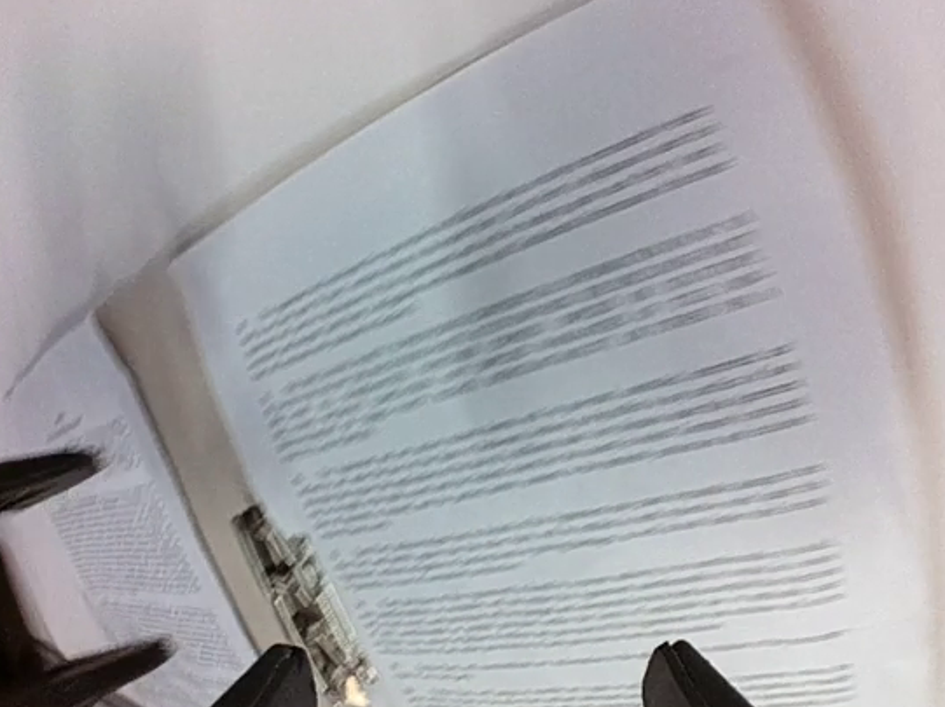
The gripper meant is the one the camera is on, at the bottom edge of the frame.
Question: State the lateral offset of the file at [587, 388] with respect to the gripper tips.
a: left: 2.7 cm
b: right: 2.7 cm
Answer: b

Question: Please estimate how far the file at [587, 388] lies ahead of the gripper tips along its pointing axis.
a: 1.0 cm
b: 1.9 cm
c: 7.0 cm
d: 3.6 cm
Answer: c

